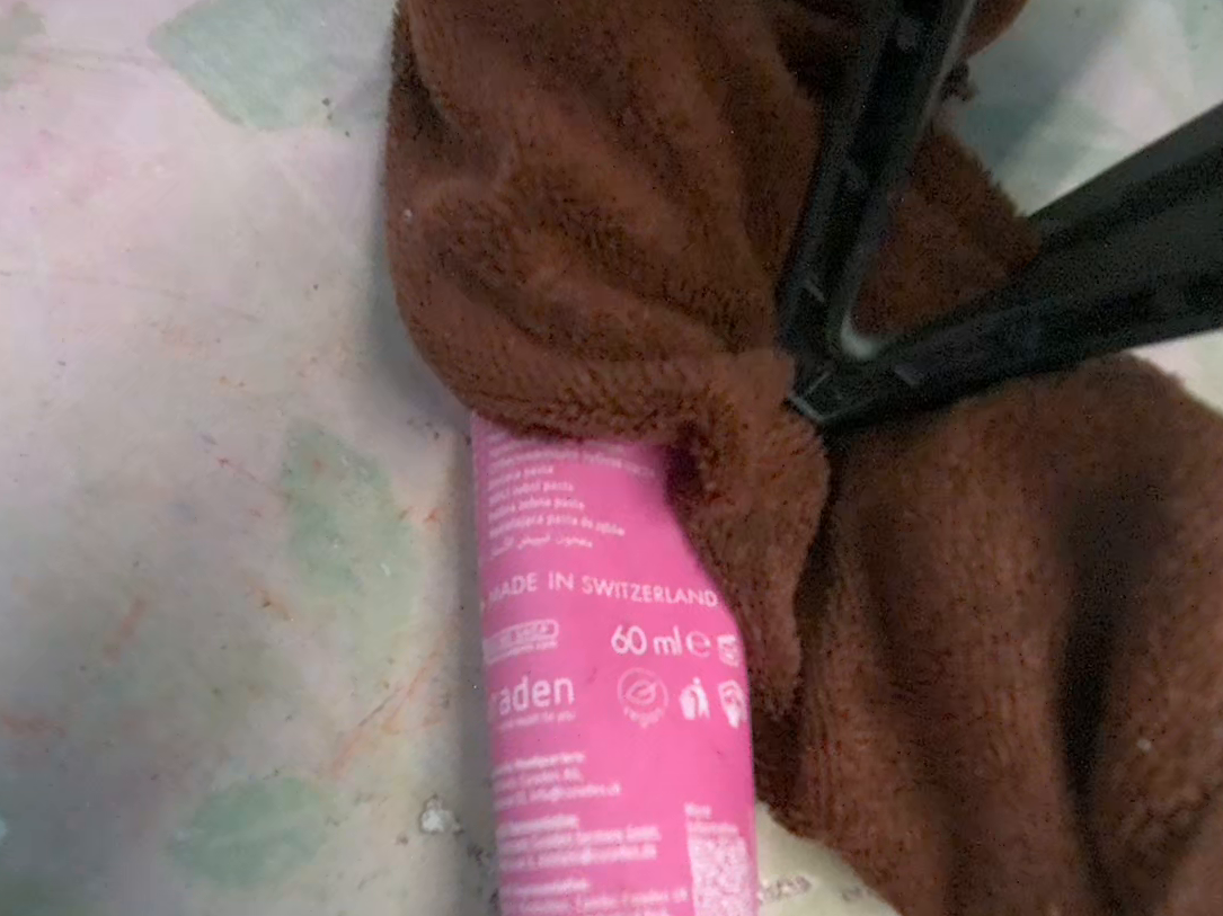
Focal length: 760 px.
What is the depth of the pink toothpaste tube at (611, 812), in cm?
8.5
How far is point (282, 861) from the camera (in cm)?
9.9
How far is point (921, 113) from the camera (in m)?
0.08
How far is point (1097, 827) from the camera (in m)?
0.08
